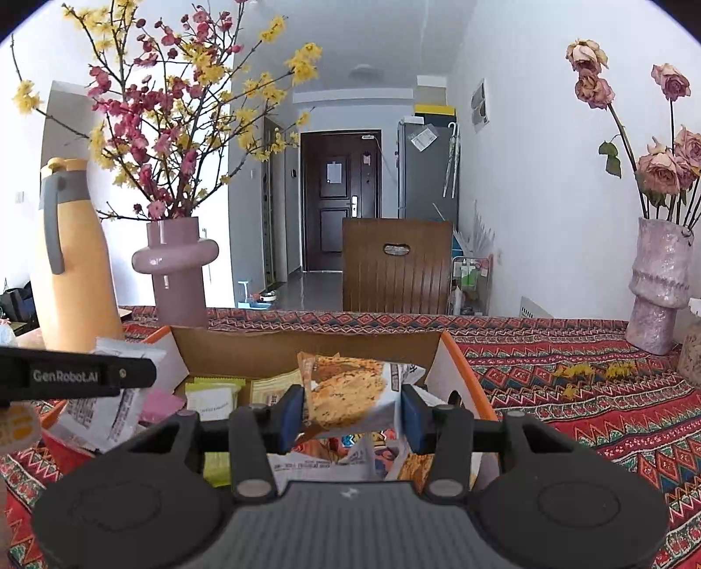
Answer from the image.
What's the camera-distance offset of pixel 317,248 beyond pixel 264,179?
A: 83.2 centimetres
B: 140.7 centimetres
Answer: B
What's the camera-distance offset of pixel 369,268 beyond the patterned desk near 591,394?
A: 82.2 centimetres
B: 56.9 centimetres
C: 118.7 centimetres
Answer: A
What's the camera-distance offset of pixel 318,380 beyond pixel 467,465?
A: 8.2 centimetres
B: 4.8 centimetres
Answer: A
What's the camera-distance offset of pixel 461,223 beyond pixel 211,337?
A: 126.1 centimetres
B: 232.4 centimetres
Answer: B
Measure how far pixel 264,179 and the patterned desk near 591,394 are from each other.
A: 360.0 centimetres
B: 122.2 centimetres
C: 618.0 centimetres
D: 209.7 centimetres
Answer: A
